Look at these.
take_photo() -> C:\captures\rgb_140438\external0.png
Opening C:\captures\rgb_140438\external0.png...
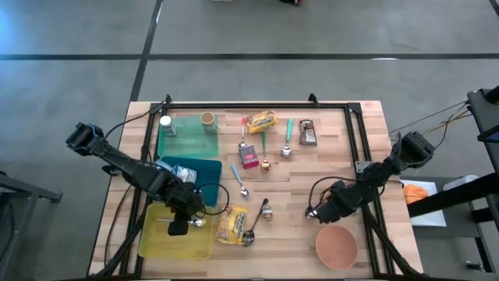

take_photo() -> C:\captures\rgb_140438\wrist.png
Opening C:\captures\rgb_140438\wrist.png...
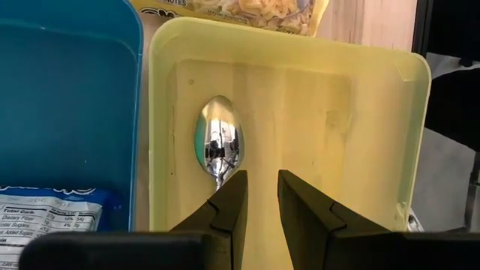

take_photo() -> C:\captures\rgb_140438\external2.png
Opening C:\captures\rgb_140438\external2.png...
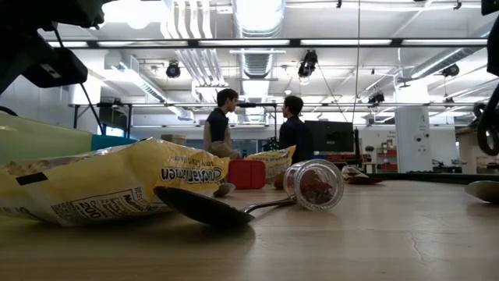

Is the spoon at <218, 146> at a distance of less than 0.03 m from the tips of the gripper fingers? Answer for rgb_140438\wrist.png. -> no
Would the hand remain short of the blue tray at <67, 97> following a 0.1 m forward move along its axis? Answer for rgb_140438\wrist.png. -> no
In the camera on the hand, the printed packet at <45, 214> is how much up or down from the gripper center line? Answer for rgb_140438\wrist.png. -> 0.037 m down
